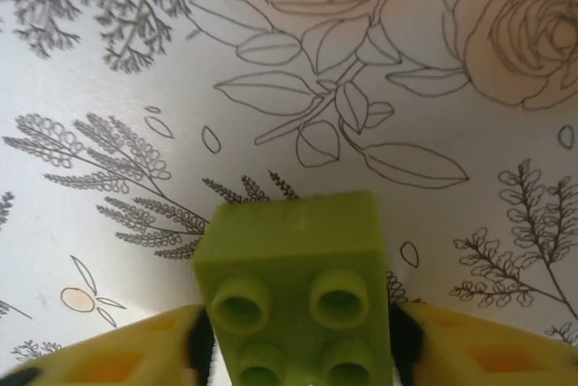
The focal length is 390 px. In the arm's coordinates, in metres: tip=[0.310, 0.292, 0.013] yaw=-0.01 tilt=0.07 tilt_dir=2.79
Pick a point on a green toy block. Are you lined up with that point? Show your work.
Green toy block: at (291, 272)
Spot straight below the gripper: (306, 321)
Offset right in the image ≈ -0.002 m
Offset up in the image ≈ 0.028 m
Image right, in the arm's axes = (cos(yaw), sin(yaw)) = (cos(-0.01), sin(-0.01)) = (1.000, -0.010)
Image up, in the arm's axes = (-sin(yaw), cos(yaw)) = (0.010, 1.000)
Move = offset right × image right + offset up × image up = -0.002 × (1.000, -0.010) + 0.028 × (0.010, 1.000) = (-0.002, 0.028) m
Goal = tip + move = (0.310, 0.292) + (-0.002, 0.028) = (0.308, 0.320) m
Distance to move = √((-0.002)² + 0.028²) = 0.028 m
Lined up (within 0.02 m)? 0.028 ≥ 0.02, so no
